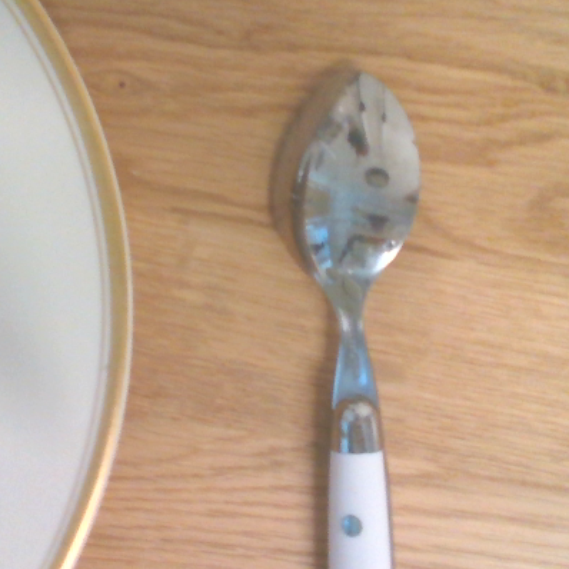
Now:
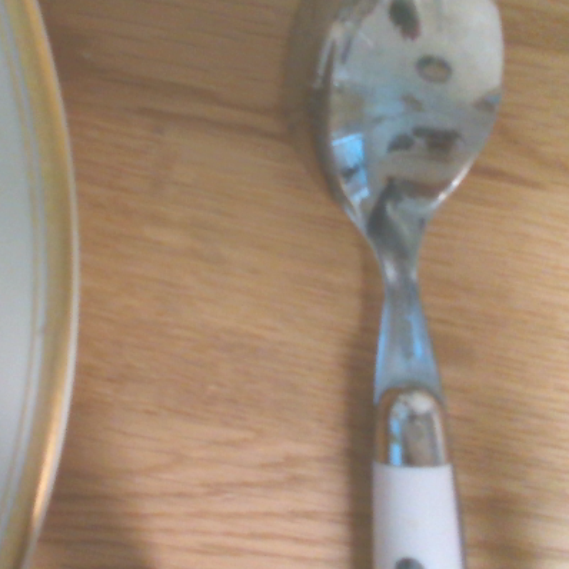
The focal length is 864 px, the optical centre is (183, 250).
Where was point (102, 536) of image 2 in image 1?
[142, 503]
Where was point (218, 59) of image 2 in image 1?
[224, 169]
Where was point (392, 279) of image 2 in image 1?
[345, 324]
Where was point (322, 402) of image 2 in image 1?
[297, 410]
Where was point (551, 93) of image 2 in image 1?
[460, 193]
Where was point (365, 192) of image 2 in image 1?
[329, 262]
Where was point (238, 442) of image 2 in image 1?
[238, 438]
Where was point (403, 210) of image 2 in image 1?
[355, 275]
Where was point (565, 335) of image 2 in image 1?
[468, 362]
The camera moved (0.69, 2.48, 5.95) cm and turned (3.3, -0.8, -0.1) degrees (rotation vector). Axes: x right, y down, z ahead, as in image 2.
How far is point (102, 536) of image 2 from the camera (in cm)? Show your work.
In image 1: (142, 503)
Lens distortion: small
Corrected for the turn = (142, 503) rotated by (-3.3, 0.8, 0.1) degrees = (153, 558)
Disparity in x = 153 − 102 = 51 px
Pixels from centre = 153 − 183 = -30 px
Depth = (focal length × move right − pixels from centre × move ahead) ÷ disparity = (864 × 0.69 − (-30) × 5.95) ÷ 51 = (596.16 − (-178.5)) ÷ 51 = 774.66 ÷ 51 = 15.2 cm
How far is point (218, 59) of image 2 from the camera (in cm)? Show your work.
In image 1: (224, 169)
Lens distortion: small
Corrected for the turn = (224, 169) rotated by (-3.3, 0.8, 0.1) degrees = (236, 219)
Disparity in y = 219 − 59 = 160 px
Pixels from centre = 219 − 250 = -31 px
Depth = (focal length × move down − pixels from centre × move ahead) ÷ disparity = (864 × 2.48 − (-31) × 5.95) ÷ 160 = (2142.72 − (-184.45)) ÷ 160 = 2327.17 ÷ 160 = 14.5 cm
